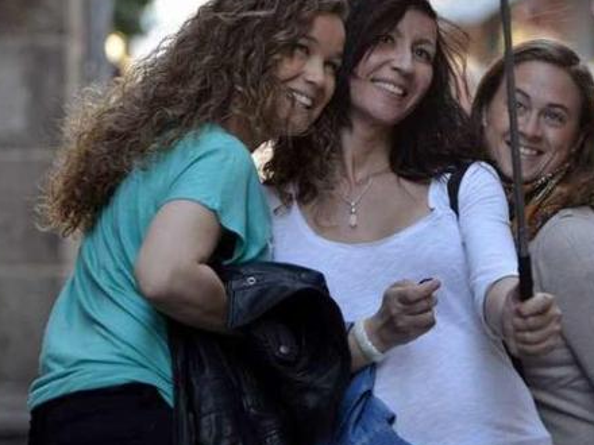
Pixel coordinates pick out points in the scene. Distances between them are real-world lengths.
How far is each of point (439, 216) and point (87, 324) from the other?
2.23 ft

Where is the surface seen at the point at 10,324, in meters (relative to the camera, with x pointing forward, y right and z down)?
(14.60, -1.08, 0.38)

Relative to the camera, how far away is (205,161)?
19.8 ft

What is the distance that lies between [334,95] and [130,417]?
2.95 feet

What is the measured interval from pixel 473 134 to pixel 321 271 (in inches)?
20.8

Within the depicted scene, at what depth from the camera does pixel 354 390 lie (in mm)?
6230

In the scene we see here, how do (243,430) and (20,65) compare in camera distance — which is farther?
(20,65)

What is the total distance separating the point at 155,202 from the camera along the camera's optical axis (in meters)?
6.07

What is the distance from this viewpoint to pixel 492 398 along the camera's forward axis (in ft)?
20.6

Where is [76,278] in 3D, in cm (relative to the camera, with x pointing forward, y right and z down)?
(618, -35, 9)

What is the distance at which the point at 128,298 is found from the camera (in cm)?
602

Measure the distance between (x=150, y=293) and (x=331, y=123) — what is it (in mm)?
826

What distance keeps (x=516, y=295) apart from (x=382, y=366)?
0.34 m

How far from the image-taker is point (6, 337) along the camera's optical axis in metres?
14.6

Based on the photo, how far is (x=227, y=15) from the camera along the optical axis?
6243 millimetres

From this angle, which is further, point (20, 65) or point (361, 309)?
point (20, 65)

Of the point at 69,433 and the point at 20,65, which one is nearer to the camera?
the point at 69,433

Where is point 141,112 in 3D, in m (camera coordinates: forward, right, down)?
(6.24, -0.25, -0.18)

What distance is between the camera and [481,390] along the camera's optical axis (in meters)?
6.28

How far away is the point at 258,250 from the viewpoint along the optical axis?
20.1 feet
